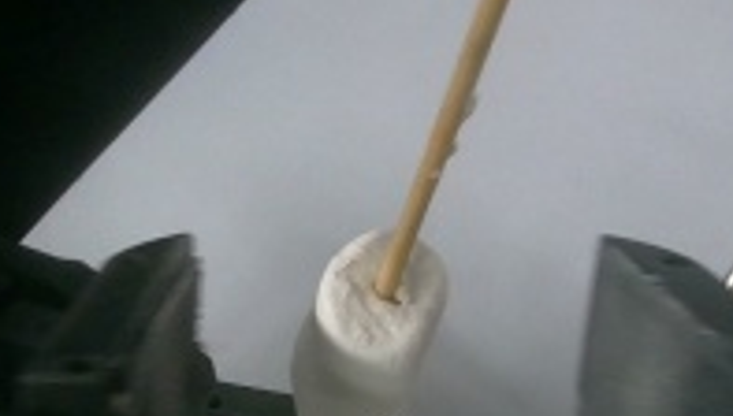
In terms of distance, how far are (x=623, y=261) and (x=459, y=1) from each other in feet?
0.868

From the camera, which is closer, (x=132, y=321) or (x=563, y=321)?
(x=132, y=321)

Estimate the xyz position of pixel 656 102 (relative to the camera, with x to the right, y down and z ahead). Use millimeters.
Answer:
(90, -33, 261)

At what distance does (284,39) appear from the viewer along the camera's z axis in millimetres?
414

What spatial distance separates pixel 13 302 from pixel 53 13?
0.522 meters

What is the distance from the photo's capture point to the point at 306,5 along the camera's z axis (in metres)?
0.421

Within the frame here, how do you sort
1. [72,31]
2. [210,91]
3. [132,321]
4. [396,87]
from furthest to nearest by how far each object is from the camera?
1. [72,31]
2. [210,91]
3. [396,87]
4. [132,321]

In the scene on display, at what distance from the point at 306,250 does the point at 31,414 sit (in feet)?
0.792

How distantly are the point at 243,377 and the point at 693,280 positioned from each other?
0.219 m

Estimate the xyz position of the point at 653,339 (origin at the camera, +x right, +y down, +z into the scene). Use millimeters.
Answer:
(32, 15, 91)

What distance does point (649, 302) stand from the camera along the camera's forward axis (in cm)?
9.2

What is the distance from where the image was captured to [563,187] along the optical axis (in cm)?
26.1

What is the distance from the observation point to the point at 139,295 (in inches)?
3.36

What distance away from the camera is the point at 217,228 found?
1.151 feet

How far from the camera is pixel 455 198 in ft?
0.932

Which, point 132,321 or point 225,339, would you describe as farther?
point 225,339

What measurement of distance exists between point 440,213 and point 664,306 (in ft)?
0.638

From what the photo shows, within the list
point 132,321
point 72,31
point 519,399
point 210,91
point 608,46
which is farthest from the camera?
point 72,31

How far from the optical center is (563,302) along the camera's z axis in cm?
23.6

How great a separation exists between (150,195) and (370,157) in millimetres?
135

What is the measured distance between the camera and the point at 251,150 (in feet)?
1.224

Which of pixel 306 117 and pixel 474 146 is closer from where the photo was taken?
pixel 474 146

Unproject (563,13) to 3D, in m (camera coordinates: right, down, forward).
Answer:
(0.072, -0.072, 0.309)
